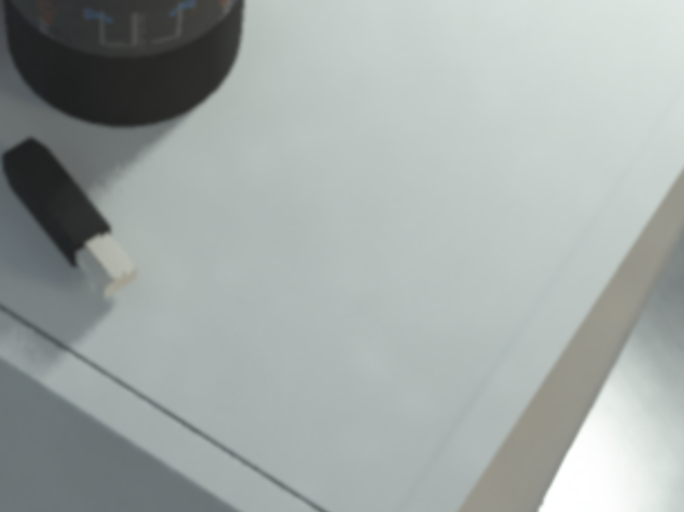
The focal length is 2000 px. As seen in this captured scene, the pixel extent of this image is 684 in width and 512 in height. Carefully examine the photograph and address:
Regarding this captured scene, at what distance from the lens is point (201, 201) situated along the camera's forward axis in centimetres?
61.3

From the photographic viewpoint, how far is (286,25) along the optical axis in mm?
647

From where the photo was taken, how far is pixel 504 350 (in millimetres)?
599

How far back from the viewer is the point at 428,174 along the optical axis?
62.5cm

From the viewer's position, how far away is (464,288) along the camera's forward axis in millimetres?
608

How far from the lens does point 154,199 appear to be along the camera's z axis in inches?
24.10
